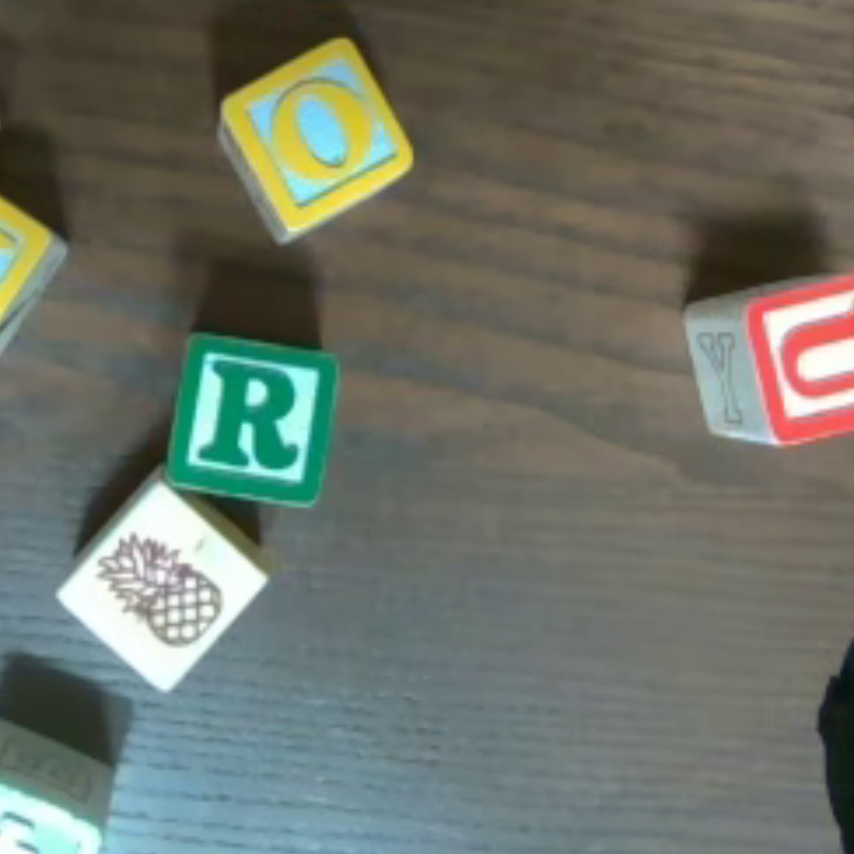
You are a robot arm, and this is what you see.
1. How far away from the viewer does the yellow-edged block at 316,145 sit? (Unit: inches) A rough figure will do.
Around 9in
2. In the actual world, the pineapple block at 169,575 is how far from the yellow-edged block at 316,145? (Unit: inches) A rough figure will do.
Around 3in
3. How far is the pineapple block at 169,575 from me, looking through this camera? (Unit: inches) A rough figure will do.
Around 9in
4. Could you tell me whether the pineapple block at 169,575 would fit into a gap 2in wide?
Yes
